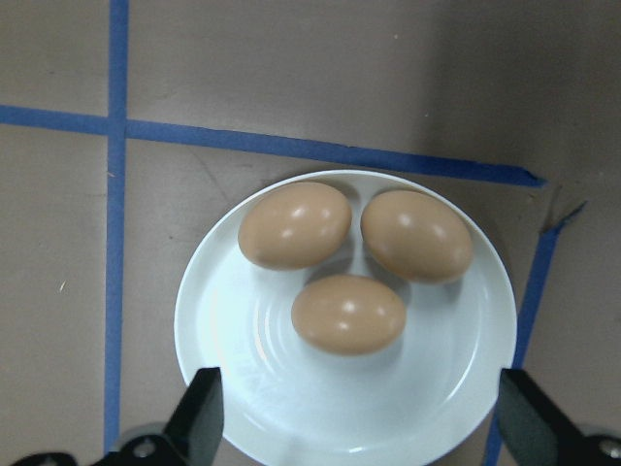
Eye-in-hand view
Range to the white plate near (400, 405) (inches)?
10 in
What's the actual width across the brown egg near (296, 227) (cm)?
6 cm
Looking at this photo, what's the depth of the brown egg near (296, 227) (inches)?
8 in
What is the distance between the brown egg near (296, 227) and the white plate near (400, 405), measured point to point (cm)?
13 cm
